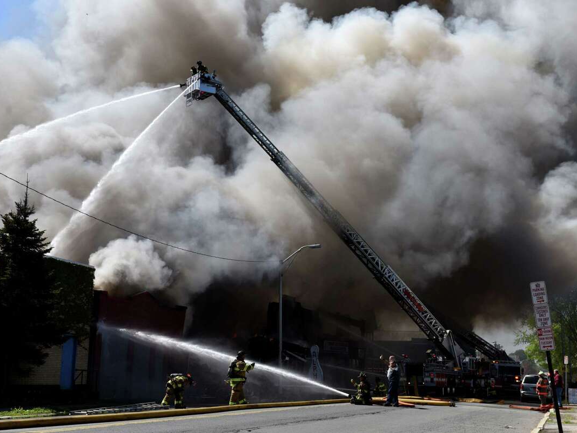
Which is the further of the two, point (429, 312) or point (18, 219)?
point (429, 312)

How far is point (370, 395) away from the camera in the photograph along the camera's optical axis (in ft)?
62.1

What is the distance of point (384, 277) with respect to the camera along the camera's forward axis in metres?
35.4

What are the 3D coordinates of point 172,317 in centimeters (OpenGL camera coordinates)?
(-578, -504, -3326)

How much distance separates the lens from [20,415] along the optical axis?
13.3 m

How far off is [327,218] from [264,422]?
24683 millimetres

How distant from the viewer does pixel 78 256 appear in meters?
33.7

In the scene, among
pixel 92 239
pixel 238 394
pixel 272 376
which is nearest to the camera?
pixel 238 394

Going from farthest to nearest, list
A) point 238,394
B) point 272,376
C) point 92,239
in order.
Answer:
point 92,239 → point 272,376 → point 238,394

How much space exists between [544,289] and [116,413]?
8496 mm

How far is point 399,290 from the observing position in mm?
35337

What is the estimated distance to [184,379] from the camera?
1616cm

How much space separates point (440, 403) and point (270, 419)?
966cm

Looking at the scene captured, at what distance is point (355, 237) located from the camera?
36.0 m

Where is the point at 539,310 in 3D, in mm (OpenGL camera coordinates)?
(3931, -1461, -10381)

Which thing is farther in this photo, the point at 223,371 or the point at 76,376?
the point at 223,371

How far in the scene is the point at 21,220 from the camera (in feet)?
77.7

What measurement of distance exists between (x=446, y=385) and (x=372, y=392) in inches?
156

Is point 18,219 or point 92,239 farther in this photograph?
point 92,239

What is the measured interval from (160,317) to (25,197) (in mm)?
10609

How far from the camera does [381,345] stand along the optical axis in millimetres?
57917

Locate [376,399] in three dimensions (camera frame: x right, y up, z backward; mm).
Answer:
(2664, -5506, -20061)

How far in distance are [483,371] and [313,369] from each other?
480 inches
